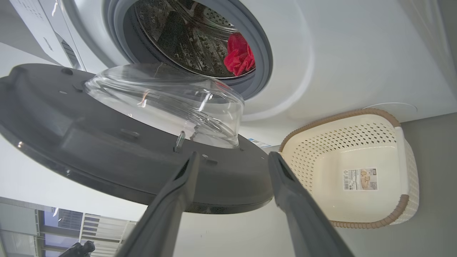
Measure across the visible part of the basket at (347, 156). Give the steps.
True size ≈ 24.1 cm
Endpoints: (334, 115), (370, 228)
Size in pixels = sqrt((370 - 334)^2 + (228 - 115)^2) = 119 px
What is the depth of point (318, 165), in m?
0.563
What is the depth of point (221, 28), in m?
0.695
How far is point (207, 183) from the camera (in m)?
0.178
